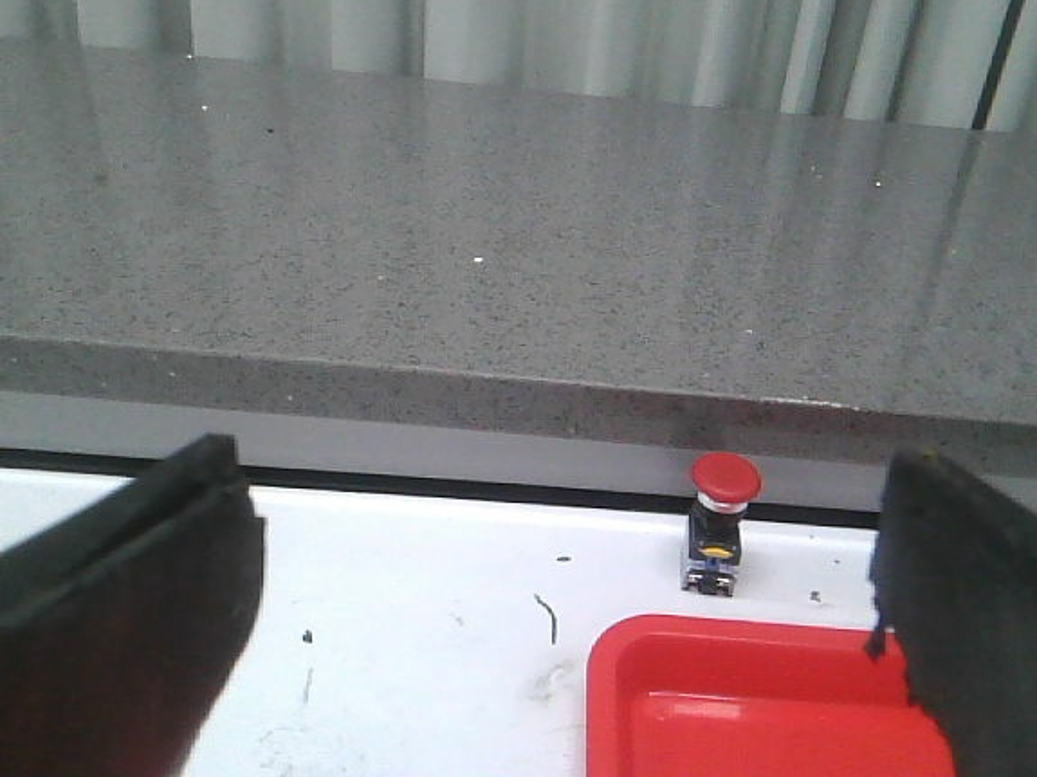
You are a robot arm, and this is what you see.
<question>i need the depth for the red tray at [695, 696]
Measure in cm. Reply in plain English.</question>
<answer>The distance from the camera to the red tray at [695, 696] is 44.4 cm.</answer>
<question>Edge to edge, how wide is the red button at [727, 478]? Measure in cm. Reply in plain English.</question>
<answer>From the image, the width of the red button at [727, 478] is estimated at 3.7 cm.</answer>
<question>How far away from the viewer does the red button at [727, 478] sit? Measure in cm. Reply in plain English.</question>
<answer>The camera sees the red button at [727, 478] at a depth of 48.4 cm.</answer>
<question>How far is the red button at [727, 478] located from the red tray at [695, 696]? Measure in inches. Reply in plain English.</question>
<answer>Measured in 3D, the distance from the red button at [727, 478] to the red tray at [695, 696] is 4.4 in.</answer>
